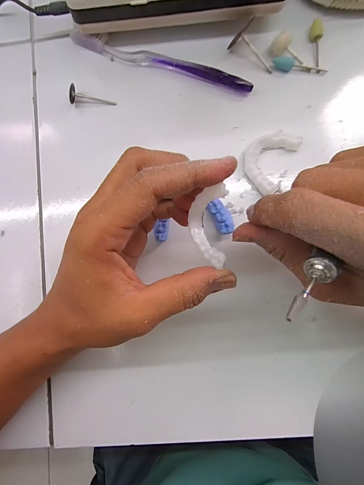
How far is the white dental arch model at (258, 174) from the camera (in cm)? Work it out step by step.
Edges: (292, 134), (261, 195)
Real size across the view ≈ 6.2 cm
Size in pixels = √((292 - 261)² + (195 - 134)²) = 68 px
Focal length ≈ 250 px
Distance = focal length × real size / size in pixels = 250 × 6.2 / 68 = 22.8 cm
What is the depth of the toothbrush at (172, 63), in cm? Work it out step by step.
Edges: (71, 38), (253, 88)
Real size across the view ≈ 18.3 cm
Size in pixels = √((253 - 71)² + (88 - 38)²) = 189 px
Distance = focal length × real size / size in pixels = 250 × 18.3 / 189 = 24.2 cm
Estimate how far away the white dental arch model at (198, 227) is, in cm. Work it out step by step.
Edges: (220, 182), (218, 269)
Real size across the view ≈ 5.6 cm
Size in pixels = √((220 - 218)² + (269 - 182)²) = 87 px
Distance = focal length × real size / size in pixels = 250 × 5.6 / 87 = 16.1 cm
